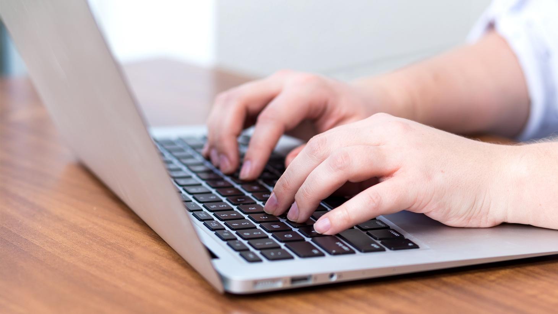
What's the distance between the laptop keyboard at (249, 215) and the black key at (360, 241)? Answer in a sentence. Going straight from the laptop keyboard at (249, 215) to the black key at (360, 241) covers 95 mm.
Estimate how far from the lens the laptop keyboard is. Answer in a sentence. The laptop keyboard sits 663 mm from the camera.
